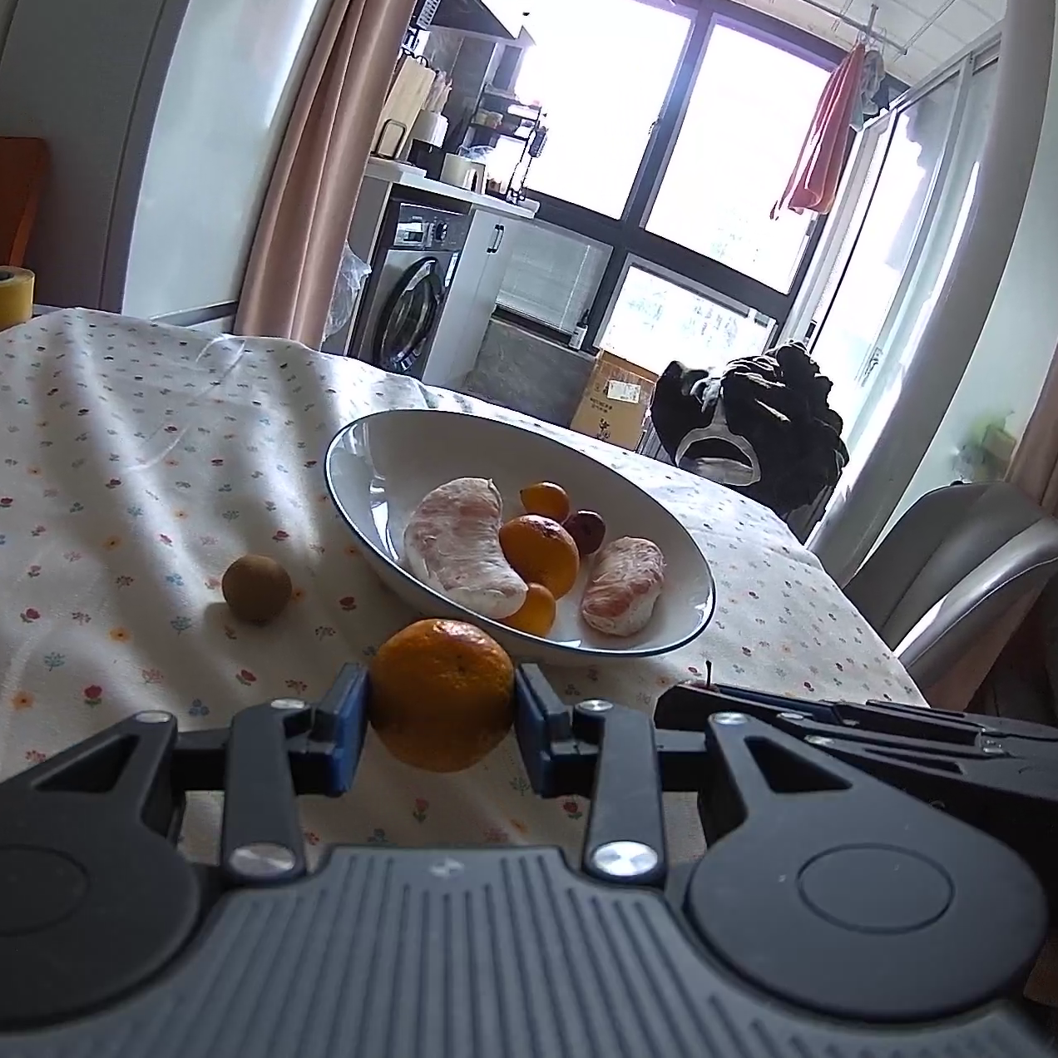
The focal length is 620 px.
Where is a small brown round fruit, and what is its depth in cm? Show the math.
Pixel: (254, 586)
Edges: (231, 564), (280, 612)
Size in pixels = √((280 - 231)² + (612 - 564)²) = 69 px
Real size ≈ 2.7 cm
Distance = focal length · real size / size in pixels = 620 · 2.7 / 69 = 24.3 cm
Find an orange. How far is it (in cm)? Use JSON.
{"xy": [443, 684], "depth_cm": 12.9}
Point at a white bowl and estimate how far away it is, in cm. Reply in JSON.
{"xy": [383, 459], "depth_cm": 32.8}
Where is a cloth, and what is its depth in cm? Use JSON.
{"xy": [9, 549], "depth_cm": 21.3}
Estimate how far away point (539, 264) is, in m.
2.695
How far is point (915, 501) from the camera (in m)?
1.069
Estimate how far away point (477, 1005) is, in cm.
4.0
